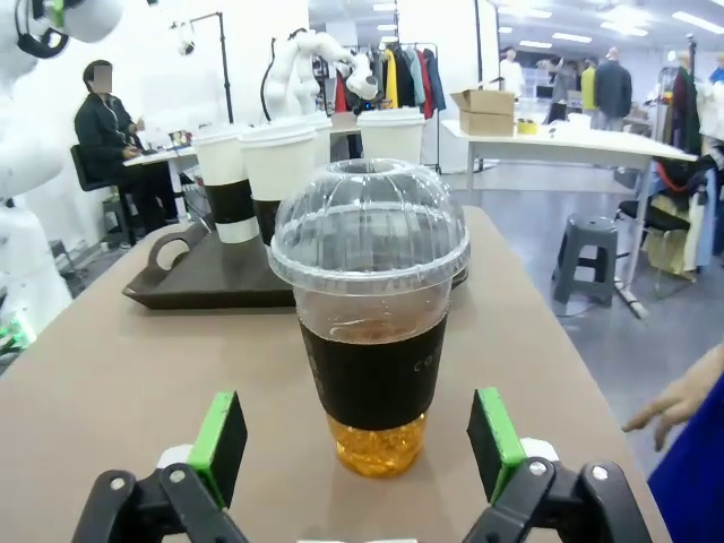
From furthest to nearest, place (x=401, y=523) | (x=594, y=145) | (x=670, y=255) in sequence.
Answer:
(x=670, y=255) > (x=594, y=145) > (x=401, y=523)

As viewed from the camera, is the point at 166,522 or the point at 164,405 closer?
the point at 166,522

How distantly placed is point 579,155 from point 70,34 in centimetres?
169.6

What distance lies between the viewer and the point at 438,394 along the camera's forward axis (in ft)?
0.978

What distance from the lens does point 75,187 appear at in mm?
2664

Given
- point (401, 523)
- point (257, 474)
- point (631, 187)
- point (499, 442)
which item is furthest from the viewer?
point (631, 187)

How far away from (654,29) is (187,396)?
670.4 cm

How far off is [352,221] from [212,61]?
8.377 ft

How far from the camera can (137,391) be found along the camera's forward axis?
310mm

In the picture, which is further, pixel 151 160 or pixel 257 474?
pixel 151 160

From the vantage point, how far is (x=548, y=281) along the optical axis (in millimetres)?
2209

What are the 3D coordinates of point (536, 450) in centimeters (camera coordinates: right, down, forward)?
(4.7, 4.5, 9.7)

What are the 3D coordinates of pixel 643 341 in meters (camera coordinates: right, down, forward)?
(1.327, 0.283, 1.617)

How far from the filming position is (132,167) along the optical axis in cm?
237.8

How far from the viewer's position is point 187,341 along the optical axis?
37.8 cm

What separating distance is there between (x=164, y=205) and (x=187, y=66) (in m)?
0.966

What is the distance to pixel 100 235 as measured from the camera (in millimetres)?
3084

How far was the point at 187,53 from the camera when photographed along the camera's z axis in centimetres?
209.3

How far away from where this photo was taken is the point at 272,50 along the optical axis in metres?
2.324

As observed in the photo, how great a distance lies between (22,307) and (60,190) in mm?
2717

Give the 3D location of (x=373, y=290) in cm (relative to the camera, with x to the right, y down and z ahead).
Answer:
(0.4, 0.3, 15.3)

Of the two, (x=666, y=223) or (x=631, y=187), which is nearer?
(x=666, y=223)

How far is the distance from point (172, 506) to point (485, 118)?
5.276 feet
